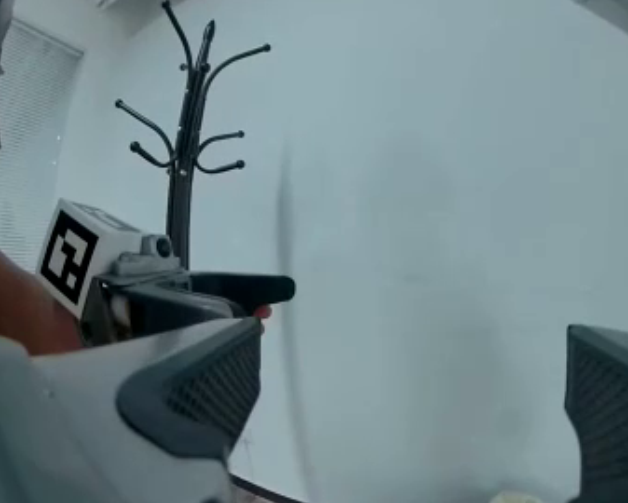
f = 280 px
[INFO] camera range to the spot at pixel (189, 66) (centimetres): 61.2
[INFO] the spot at pixel (327, 261) z-depth (centimetres): 94.2
[INFO] depth reading for the spot at pixel (543, 263) (centimetres): 61.0
[INFO] camera range gap the spot at pixel (295, 299) over the spot at pixel (627, 306) (centimetres): 52.5
[INFO] dist the spot at pixel (189, 66) to the spot at pixel (502, 114) (centimetres): 87.7
